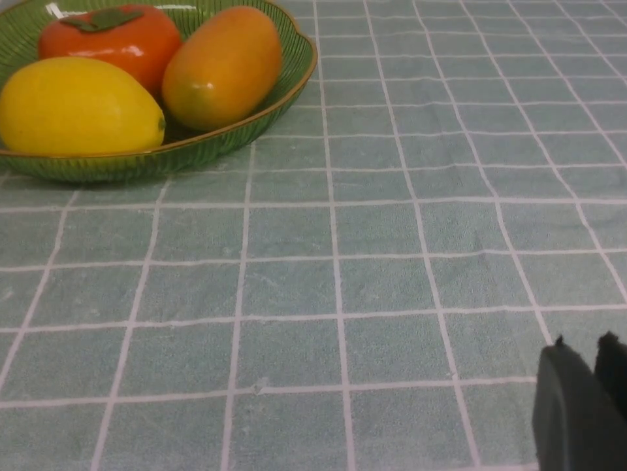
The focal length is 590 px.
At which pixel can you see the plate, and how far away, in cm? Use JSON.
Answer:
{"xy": [87, 166], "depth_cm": 33.0}

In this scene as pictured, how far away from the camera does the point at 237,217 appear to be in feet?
1.108

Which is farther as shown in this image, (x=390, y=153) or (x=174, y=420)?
(x=390, y=153)

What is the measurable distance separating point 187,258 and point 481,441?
0.170 meters

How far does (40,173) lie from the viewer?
13.30 inches

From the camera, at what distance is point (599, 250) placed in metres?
0.314

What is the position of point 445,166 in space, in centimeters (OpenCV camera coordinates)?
(8.5, -4.4, 37.5)

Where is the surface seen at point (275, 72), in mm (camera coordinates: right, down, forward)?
(-26, -112, 414)

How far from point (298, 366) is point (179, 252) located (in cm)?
9.8

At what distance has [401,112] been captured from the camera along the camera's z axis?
42.9 cm

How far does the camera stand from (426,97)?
44.4 cm

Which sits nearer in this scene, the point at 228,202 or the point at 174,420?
the point at 174,420

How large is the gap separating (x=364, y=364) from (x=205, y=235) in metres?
0.120

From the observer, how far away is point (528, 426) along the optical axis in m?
0.235

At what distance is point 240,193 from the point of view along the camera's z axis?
0.355 metres

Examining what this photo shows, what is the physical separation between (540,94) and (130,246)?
318 mm

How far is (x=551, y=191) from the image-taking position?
35.3cm

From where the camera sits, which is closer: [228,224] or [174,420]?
[174,420]
